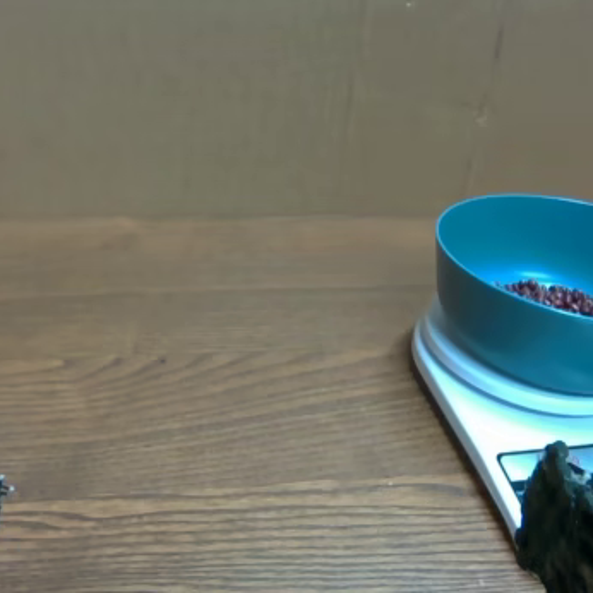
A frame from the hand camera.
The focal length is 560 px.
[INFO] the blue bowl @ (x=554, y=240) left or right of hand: Right.
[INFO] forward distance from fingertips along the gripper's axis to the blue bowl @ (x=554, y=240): 31.0 cm.
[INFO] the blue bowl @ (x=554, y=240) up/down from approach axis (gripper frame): 7.8 cm down.
